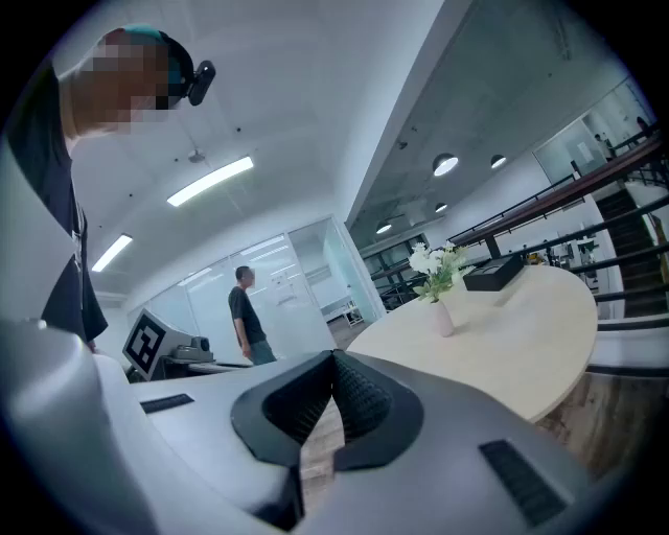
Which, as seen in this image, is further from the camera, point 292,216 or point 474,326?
point 292,216

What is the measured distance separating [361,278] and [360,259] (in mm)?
332

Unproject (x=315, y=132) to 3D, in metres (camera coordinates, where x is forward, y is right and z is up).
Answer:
(2.010, -0.315, 2.131)

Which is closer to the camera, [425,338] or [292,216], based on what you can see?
[425,338]

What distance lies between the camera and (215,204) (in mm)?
2488

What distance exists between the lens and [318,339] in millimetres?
2514

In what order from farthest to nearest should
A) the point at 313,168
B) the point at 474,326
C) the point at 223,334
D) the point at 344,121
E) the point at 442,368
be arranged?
the point at 313,168 → the point at 223,334 → the point at 344,121 → the point at 474,326 → the point at 442,368

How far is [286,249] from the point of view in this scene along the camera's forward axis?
2.718m

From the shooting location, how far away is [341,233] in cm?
277.1

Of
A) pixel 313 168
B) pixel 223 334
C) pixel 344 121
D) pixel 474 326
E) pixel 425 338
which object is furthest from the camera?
pixel 313 168

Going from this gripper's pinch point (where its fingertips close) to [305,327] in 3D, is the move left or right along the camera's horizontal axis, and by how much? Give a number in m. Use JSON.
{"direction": "left", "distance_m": 0.487}

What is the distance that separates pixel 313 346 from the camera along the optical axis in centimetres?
248.2

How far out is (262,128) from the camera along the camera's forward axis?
1642mm

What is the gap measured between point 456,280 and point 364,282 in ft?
7.602

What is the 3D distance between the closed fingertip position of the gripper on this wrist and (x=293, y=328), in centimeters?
266.1

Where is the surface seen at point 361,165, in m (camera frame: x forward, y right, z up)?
(1.736, 0.318, 1.268)

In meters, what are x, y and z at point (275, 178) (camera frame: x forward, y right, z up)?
(2.640, -1.129, 1.702)

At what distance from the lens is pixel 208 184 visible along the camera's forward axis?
1.575 meters

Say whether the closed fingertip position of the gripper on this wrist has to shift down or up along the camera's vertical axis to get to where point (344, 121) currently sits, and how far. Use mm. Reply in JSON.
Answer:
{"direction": "up", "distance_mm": 1870}

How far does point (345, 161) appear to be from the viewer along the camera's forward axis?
6.635 feet

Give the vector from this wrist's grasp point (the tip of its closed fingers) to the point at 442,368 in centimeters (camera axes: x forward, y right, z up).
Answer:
(20.4, 27.5, -19.7)

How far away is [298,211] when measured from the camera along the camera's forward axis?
2.774 m

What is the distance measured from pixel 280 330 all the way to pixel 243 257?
1451mm

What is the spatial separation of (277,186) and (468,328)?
132.76 inches

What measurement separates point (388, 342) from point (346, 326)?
3410 millimetres

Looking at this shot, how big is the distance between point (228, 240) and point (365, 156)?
2.651 m
